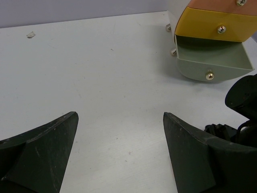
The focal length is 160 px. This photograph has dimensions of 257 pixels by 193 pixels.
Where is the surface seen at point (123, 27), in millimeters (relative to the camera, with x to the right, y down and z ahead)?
(-9, -261, 581)

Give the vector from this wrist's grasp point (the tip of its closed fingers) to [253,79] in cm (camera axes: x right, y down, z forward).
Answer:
(18.6, -4.3, 7.1)

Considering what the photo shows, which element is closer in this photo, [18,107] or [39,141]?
[39,141]

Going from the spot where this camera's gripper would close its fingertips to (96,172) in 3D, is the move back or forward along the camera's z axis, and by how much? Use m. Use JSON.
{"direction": "forward", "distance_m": 0.190}

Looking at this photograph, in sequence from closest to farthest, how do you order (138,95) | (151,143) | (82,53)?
(151,143), (138,95), (82,53)

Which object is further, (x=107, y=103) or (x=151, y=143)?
(x=107, y=103)

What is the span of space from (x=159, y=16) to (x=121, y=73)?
0.35m

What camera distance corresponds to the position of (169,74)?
49.7 cm

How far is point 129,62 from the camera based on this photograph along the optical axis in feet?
1.65

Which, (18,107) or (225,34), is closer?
(18,107)

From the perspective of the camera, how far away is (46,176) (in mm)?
95

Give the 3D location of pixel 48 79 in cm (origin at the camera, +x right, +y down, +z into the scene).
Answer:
(-21.4, -5.3, 43.8)

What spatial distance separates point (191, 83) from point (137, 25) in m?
0.30

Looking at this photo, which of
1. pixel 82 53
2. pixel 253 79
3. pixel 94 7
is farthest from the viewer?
pixel 94 7

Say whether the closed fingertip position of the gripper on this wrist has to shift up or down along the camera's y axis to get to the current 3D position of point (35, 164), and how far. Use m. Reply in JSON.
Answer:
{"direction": "down", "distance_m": 0.018}

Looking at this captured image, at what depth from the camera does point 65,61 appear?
47.4cm

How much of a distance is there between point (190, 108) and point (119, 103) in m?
0.20

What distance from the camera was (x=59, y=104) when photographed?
0.41m

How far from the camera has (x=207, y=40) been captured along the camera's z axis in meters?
0.53

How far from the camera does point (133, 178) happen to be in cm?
34.3

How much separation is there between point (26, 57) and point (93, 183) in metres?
0.40

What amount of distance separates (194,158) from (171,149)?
0.142 ft

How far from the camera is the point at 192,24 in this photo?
1.364 ft

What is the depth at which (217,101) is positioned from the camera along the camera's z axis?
46.8 cm

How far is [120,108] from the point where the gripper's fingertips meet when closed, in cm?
27.2

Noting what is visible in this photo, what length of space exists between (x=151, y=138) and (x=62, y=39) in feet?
1.38

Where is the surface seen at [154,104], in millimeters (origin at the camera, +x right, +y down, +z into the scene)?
(80, 17, 439)
